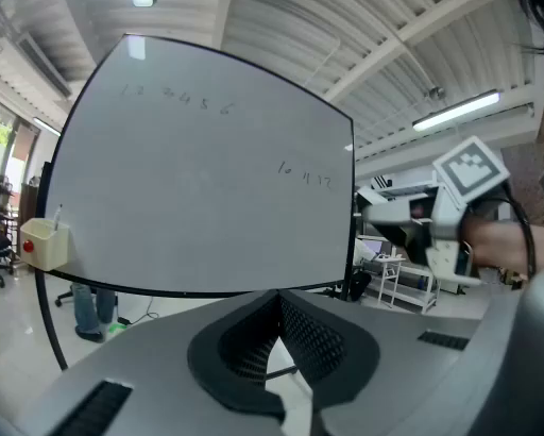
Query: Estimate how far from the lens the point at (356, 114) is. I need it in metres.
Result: 2.231 m
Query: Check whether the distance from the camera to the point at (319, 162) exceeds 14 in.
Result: Yes
